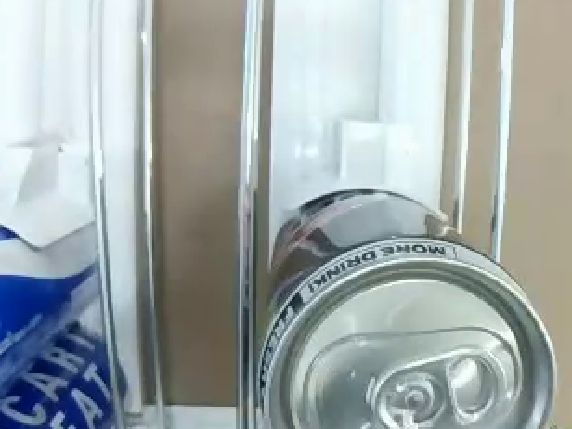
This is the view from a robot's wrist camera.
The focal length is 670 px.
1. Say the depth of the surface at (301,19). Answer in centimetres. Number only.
24.4
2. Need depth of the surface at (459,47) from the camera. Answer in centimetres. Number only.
24.9
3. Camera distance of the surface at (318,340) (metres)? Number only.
0.116
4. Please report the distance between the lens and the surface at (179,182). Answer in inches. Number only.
10.0
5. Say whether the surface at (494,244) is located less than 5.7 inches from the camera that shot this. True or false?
false
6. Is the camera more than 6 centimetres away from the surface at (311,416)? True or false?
true
